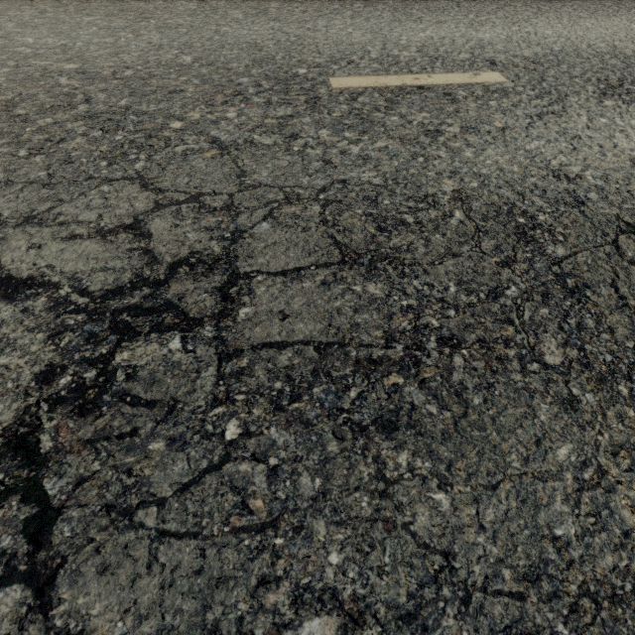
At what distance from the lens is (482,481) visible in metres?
1.14

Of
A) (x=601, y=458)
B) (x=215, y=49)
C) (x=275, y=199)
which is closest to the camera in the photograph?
(x=601, y=458)

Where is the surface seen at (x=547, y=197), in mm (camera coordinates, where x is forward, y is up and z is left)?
(1911, 720, -1383)

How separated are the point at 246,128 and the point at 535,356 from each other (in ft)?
7.11

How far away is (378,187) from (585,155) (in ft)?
4.99

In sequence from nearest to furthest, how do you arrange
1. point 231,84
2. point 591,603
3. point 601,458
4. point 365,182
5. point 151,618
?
point 151,618, point 591,603, point 601,458, point 365,182, point 231,84

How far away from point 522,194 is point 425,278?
95cm

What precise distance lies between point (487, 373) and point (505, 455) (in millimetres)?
321

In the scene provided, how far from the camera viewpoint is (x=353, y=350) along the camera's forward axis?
1.36 m

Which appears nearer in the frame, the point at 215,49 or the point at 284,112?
the point at 284,112

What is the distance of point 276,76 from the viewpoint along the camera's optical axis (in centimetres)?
254

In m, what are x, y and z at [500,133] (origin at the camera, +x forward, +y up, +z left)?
(2.25, 1.30, -1.30)

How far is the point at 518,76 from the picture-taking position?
2.72 m

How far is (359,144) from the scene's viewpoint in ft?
6.90

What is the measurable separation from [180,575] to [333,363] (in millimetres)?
851

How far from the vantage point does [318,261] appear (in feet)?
5.21

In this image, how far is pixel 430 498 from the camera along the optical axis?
111 centimetres

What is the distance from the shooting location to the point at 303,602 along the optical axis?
96cm

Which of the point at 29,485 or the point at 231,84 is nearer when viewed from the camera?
the point at 29,485

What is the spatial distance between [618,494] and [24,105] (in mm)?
3850

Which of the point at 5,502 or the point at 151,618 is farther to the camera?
the point at 5,502

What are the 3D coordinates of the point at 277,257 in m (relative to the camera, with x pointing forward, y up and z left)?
(1.59, 0.30, 0.20)

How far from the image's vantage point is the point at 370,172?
196 cm
